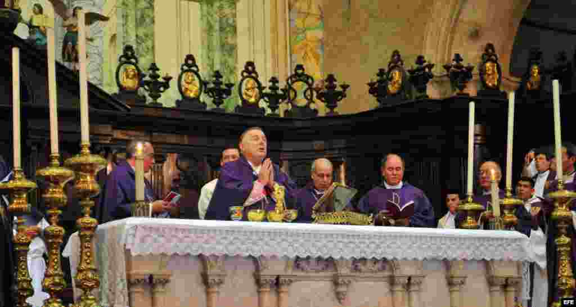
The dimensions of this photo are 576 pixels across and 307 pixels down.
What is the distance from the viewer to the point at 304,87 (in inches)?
1169

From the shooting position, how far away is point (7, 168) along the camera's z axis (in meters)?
15.3

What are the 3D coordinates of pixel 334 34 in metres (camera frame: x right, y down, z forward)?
(0.62, -1.58, 30.22)

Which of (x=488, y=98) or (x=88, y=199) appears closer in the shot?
(x=88, y=199)

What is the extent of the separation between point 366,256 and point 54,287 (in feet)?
9.07

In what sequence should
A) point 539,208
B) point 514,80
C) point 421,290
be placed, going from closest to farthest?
point 421,290 < point 539,208 < point 514,80

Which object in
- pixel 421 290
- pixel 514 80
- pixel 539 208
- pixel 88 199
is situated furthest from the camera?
pixel 514 80

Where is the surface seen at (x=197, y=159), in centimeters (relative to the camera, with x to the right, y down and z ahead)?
(-97, 6, 2455)

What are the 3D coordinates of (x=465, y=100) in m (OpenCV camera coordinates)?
(1.89, -0.57, 24.34)

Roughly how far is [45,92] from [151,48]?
7170mm

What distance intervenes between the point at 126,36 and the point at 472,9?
14.1 feet

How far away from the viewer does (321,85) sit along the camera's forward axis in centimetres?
2934

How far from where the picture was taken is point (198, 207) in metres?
21.4

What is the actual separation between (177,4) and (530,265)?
9742 millimetres

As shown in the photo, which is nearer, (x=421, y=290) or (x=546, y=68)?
(x=421, y=290)

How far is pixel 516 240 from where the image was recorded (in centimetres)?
1625

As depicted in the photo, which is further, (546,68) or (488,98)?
(546,68)

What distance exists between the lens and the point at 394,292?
15.3 meters

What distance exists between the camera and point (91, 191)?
41.5 ft

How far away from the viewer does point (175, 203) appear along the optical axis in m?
16.0

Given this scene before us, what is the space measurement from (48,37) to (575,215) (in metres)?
7.65

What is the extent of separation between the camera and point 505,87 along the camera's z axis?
94.6ft

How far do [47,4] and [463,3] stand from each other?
5353 mm
